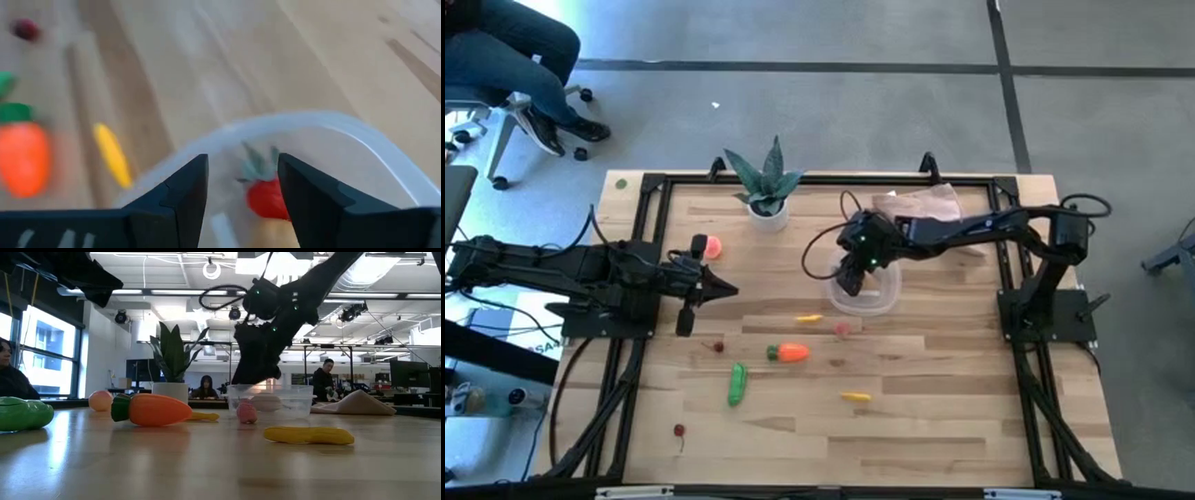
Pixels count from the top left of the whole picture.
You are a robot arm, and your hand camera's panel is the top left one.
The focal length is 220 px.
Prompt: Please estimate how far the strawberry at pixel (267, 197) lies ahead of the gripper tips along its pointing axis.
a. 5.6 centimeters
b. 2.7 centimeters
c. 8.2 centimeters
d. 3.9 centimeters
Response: b. 2.7 centimeters

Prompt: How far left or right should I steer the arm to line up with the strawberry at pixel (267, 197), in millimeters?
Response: right 19 millimeters

